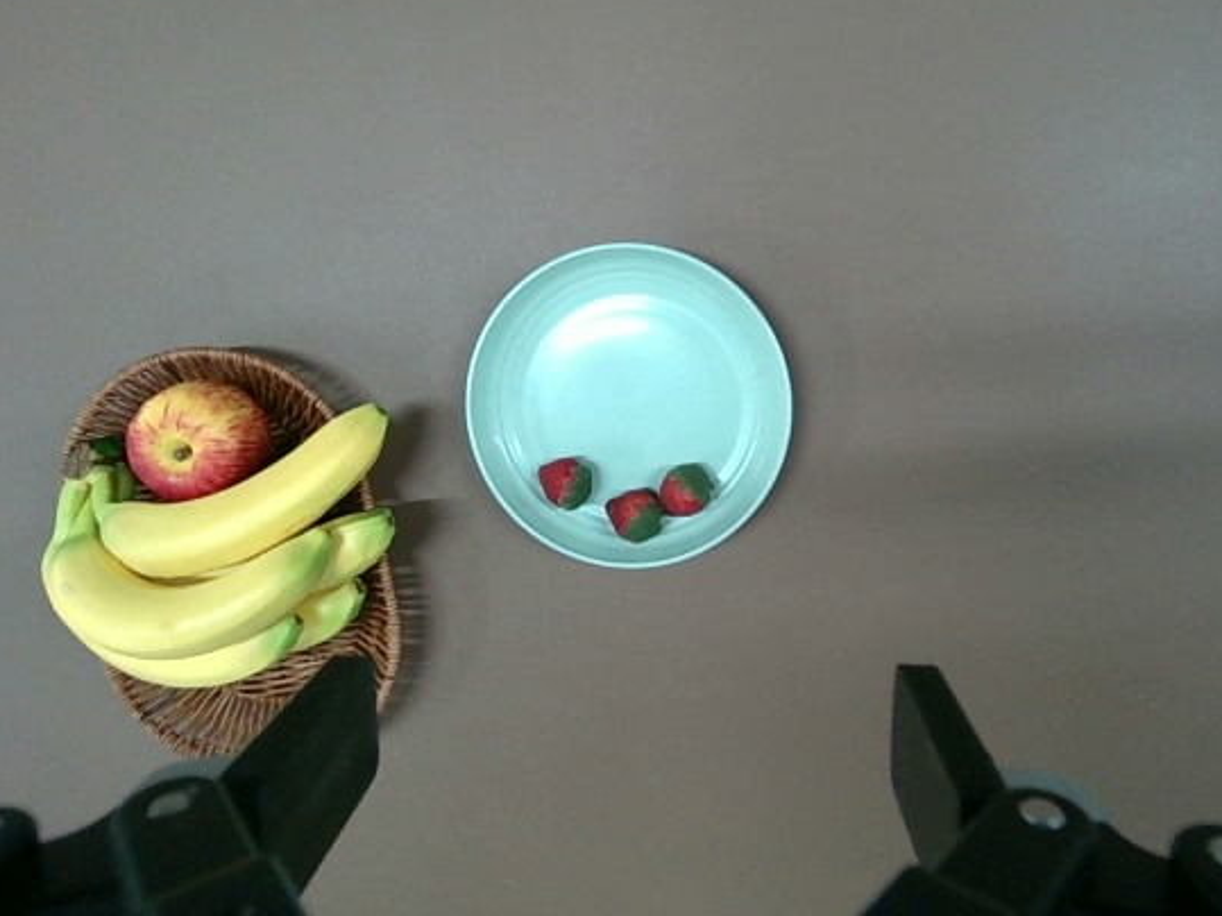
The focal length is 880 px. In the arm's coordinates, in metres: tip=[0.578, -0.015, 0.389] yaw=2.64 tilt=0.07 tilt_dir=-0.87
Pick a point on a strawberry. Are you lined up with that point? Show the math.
Strawberry: pixel (565, 479)
Spot straight below the gripper: (717, 442)
Gap right in the picture ≈ -0.093 m
Gap up in the picture ≈ -0.020 m
Picture right, in the arm's axes = (cos(yaw), sin(yaw)) = (cos(2.64), sin(2.64)) = (-0.877, 0.481)
Picture up, in the arm's axes = (-sin(yaw), cos(yaw)) = (-0.481, -0.877)
Move = gap right × picture right + gap up × picture up = -0.093 × (-0.877, 0.481) + (-0.020) × (-0.481, -0.877) = (0.091, -0.027) m
Goal = tip + move = (0.578, -0.015) + (0.091, -0.027) = (0.669, -0.042) m
Distance to move = √(0.091² + (-0.027)²) = 0.095 m
Lined up (within 0.02 m)? 0.095 ≥ 0.02, so no
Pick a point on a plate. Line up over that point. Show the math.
Plate: pixel (626, 359)
Spot straight below the gripper: (717, 442)
Gap right in the picture ≈ -0.056 m
Gap up in the picture ≈ 0.052 m
Picture right, in the arm's axes = (cos(yaw), sin(yaw)) = (cos(2.64), sin(2.64)) = (-0.877, 0.481)
Picture up, in the arm's axes = (-sin(yaw), cos(yaw)) = (-0.481, -0.877)
Move = gap right × picture right + gap up × picture up = -0.056 × (-0.877, 0.481) + 0.052 × (-0.481, -0.877) = (0.024, -0.073) m
Goal = tip + move = (0.578, -0.015) + (0.024, -0.073) = (0.602, -0.088) m
Distance to move = √(0.024² + (-0.073)²) = 0.077 m
Lined up already (within 0.02 m)? 0.077 ≥ 0.02, so no
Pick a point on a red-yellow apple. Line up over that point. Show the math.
Red-yellow apple: pixel (198, 438)
Spot straight below the gripper: (717, 442)
Gap right in the picture ≈ -0.299 m
Gap up in the picture ≈ 0.014 m
Picture right, in the arm's axes = (cos(yaw), sin(yaw)) = (cos(2.64), sin(2.64)) = (-0.877, 0.481)
Picture up, in the arm's axes = (-sin(yaw), cos(yaw)) = (-0.481, -0.877)
Move = gap right × picture right + gap up × picture up = -0.299 × (-0.877, 0.481) + 0.014 × (-0.481, -0.877) = (0.255, -0.156) m
Goal = tip + move = (0.578, -0.015) + (0.255, -0.156) = (0.833, -0.171) m
Distance to move = √(0.255² + (-0.156)²) = 0.299 m
Lined up already (within 0.02 m)? 0.299 ≥ 0.02, so no
